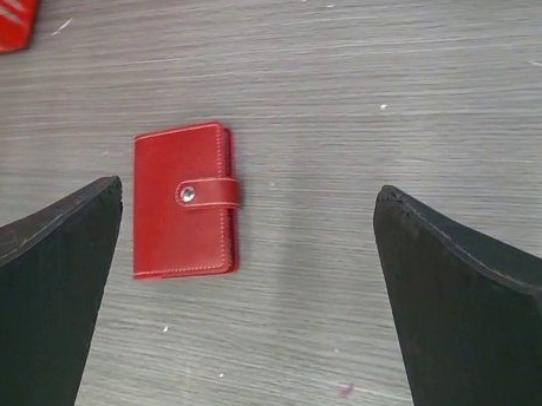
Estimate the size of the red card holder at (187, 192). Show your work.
Physical span ~ 10.2 cm
Edge pixels: (187, 126), (187, 275)
Span in the image = 275 - 126 = 149 px
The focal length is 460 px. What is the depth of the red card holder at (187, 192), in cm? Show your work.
Depth = focal length * physical span / span in the image = 460 * 10.2 / 149 = 31.5 cm
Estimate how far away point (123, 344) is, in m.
0.319
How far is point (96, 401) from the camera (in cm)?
31.3
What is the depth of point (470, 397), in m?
0.085
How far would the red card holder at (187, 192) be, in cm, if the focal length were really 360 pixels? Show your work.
Depth = focal length * physical span / span in the image = 360 * 10.2 / 149 = 24.6 cm
